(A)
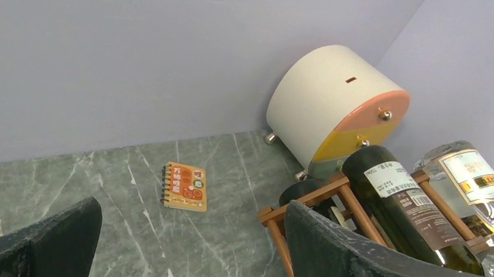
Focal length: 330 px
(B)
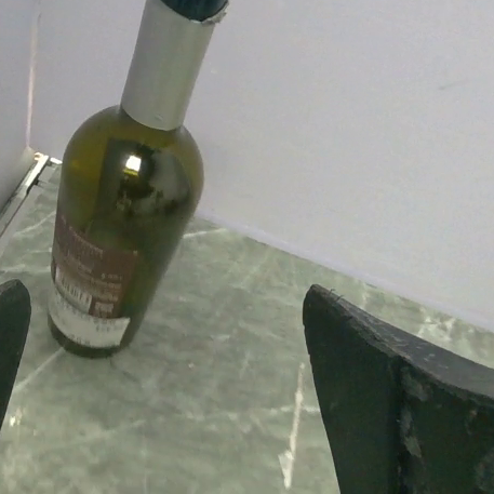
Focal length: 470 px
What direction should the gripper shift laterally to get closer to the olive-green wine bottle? Left.
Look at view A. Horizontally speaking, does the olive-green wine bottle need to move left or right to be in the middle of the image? Left.
